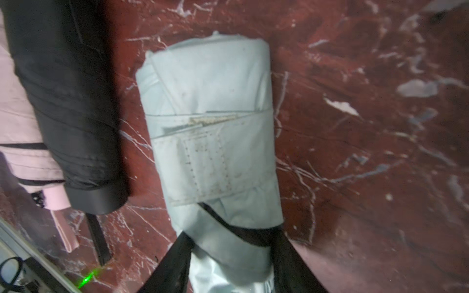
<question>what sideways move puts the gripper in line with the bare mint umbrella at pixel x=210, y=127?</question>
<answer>10 millimeters to the left</answer>
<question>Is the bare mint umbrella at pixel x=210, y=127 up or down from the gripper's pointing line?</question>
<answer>up</answer>
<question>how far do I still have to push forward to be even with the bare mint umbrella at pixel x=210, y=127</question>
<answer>approximately 11 millimeters</answer>
